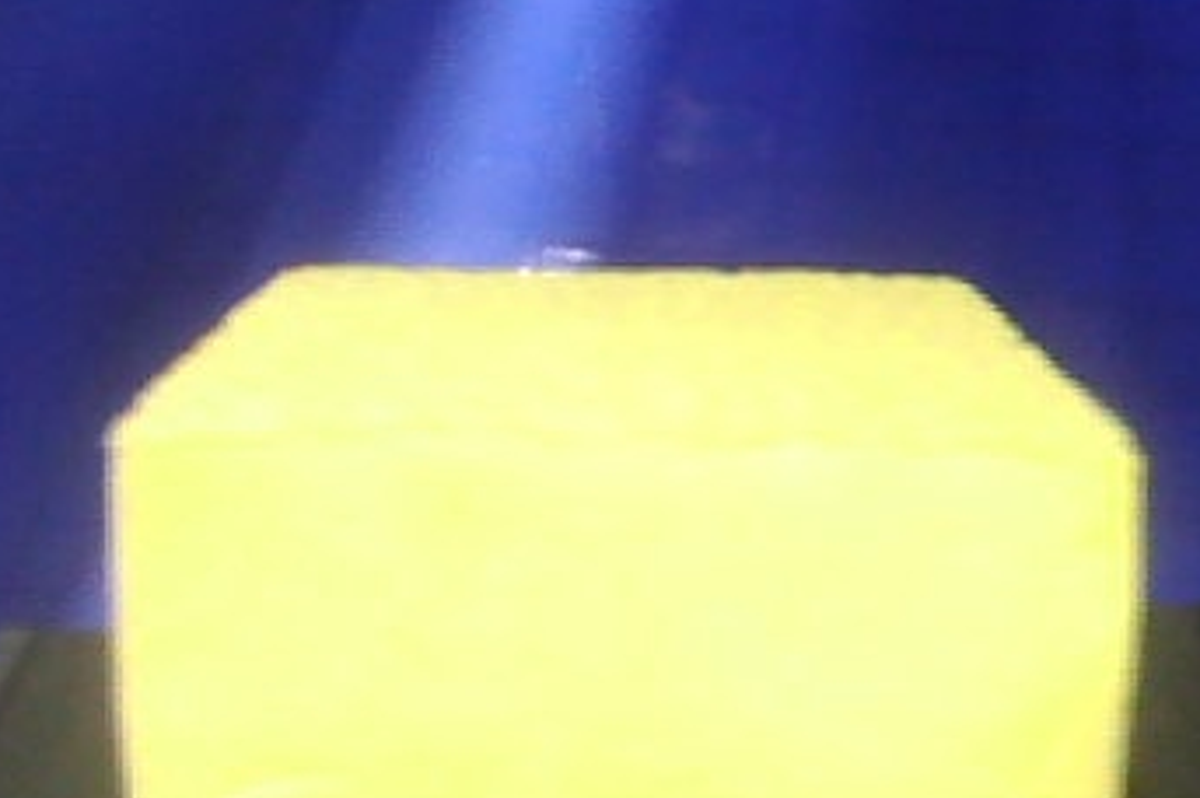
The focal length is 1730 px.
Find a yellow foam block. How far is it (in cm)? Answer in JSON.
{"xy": [624, 652], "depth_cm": 8.4}
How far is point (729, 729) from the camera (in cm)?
8.4
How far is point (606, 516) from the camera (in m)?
0.083
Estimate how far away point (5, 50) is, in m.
0.360
